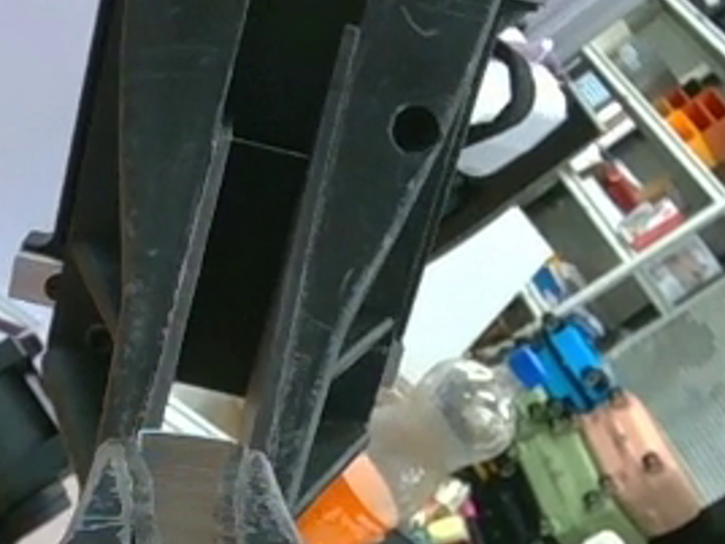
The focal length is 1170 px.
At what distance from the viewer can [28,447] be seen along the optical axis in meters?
0.526

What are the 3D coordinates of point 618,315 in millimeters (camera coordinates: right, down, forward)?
(876, 160, 4283)

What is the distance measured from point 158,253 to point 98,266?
0.116 feet

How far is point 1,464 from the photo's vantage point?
521mm

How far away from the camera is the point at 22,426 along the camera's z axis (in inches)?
20.76

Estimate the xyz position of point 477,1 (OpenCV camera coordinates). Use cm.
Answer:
(1.8, -4.4, 19.7)

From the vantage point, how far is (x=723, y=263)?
4231 mm

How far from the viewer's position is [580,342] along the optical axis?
392.2 centimetres

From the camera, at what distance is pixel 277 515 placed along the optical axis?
114 millimetres

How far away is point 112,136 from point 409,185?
0.054m

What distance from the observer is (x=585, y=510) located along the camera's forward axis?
3716mm

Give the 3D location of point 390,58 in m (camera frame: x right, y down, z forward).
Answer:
(0.004, -0.034, 0.193)

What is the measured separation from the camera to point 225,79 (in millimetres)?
186

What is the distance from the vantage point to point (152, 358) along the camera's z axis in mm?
164
